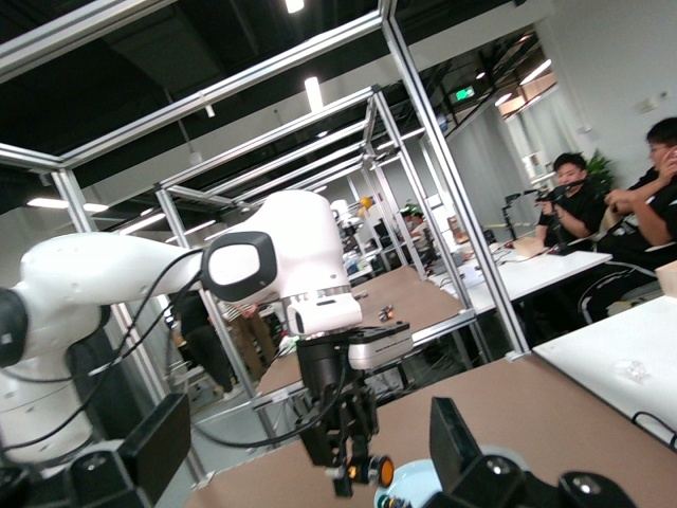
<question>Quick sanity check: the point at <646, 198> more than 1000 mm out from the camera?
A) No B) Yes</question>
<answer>B</answer>
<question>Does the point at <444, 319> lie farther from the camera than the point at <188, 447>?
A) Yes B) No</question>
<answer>A</answer>
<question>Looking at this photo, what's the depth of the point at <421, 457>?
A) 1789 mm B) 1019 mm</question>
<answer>B</answer>
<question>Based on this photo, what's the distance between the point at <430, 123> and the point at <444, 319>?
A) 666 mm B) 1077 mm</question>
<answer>B</answer>
